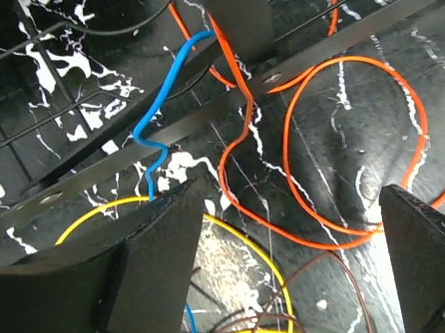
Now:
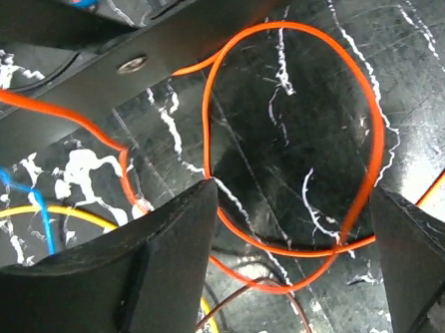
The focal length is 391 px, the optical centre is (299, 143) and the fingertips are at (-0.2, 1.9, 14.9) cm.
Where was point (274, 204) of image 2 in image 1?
[334, 193]
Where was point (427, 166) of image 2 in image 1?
out of view
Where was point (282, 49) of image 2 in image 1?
[342, 76]
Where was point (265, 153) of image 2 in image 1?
[328, 153]
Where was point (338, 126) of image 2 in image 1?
[383, 133]
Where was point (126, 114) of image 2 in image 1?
[219, 124]
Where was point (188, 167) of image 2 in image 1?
[267, 166]
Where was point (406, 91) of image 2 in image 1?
[433, 107]
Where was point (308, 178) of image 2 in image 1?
[361, 174]
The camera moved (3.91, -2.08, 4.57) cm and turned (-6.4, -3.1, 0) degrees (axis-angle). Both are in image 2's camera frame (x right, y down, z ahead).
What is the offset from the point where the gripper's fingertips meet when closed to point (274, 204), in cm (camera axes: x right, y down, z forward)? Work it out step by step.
Same point in image 1: (334, 193)
Lens distortion: small
Corrected for the turn = (334, 193) rotated by (6.4, 3.1, 0) degrees = (355, 149)
Parallax in x = 355 - 274 = 81 px
Pixels from centre = 355 - 299 = 56 px
Depth = (focal length * move right - pixels from centre * move ahead) / parallax = (391 * 3.91 - 56 * 4.57) / 81 = (1528.81 - 255.92) / 81 = 1272.89 / 81 = 15.7 cm
Right of the camera = (x - centre x) * depth / focal length = (274 - 299) * 15.7 / 391 = -1.0 cm
Down from the camera = (y - centre y) * depth / focal length = (204 - 143) * 15.7 / 391 = 2.4 cm
Offset = (right, down, depth) - fingertips = (-1.0, 2.4, 15.7) - (-0.2, 1.9, 14.9) = (-0.8, 0.5, 0.8) cm
Would closing now pinch that exact spot? yes
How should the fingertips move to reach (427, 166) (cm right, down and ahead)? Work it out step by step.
Same point in image 1: out of view, so can't triangulate
Depth ≈ 15.1 cm
Right of the camera = (x - centre x) * depth / focal length = (427 - 299) * 15.1 / 391 = 4.9 cm
Down from the camera = (y - centre y) * depth / focal length = (166 - 143) * 15.1 / 391 = 0.9 cm
Offset = (right, down, depth) - fingertips = (4.9, 0.9, 15.1) - (-0.2, 1.9, 14.9) = (5.1, -1.0, 0.2) cm
Would closing now pinch that exact spot? no
